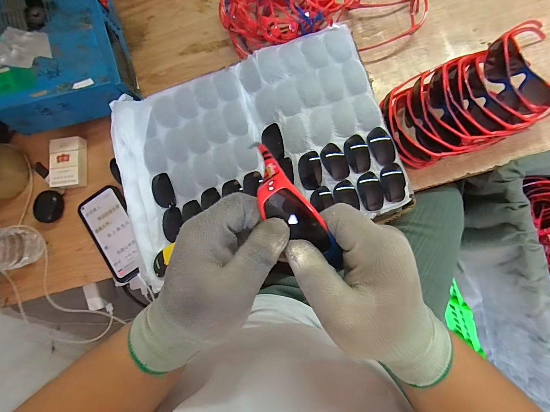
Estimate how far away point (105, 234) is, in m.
0.477
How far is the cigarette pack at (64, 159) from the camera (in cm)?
49.8
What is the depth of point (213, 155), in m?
0.395
